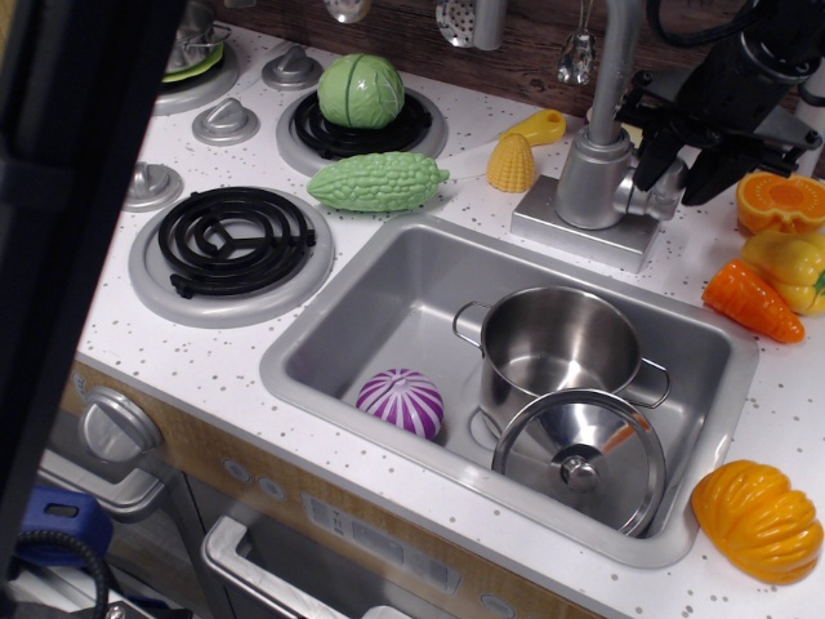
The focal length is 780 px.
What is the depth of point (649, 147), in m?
0.426
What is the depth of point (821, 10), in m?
0.333
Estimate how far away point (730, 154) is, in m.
0.420
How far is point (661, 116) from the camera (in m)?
0.419
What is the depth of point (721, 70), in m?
0.392
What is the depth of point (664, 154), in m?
0.422
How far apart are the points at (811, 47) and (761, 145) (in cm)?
7.2
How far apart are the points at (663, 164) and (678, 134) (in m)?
0.022
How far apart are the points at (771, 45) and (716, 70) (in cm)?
4.1
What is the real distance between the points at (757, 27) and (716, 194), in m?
0.102
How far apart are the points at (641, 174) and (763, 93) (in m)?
0.080
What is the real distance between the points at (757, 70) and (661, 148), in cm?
6.8
